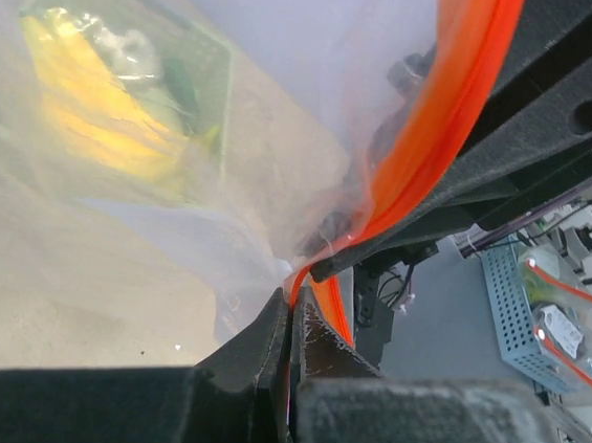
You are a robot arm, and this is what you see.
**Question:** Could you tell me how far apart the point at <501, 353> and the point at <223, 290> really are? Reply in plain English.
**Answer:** ~58.5 cm

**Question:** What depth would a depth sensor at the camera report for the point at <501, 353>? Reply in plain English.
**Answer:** About 74.8 cm from the camera.

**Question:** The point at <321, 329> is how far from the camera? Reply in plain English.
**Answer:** Looks like 10.1 cm.

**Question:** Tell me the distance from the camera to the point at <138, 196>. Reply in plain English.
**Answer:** 41.0 cm or so.

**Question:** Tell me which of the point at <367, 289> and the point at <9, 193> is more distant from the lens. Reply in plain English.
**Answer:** The more distant is the point at <367, 289>.

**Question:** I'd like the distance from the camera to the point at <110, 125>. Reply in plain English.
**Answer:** It's about 40.6 cm away.

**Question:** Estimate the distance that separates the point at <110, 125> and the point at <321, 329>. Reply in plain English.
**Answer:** They're about 37.8 cm apart.

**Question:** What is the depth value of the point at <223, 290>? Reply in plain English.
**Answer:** 44.7 cm.

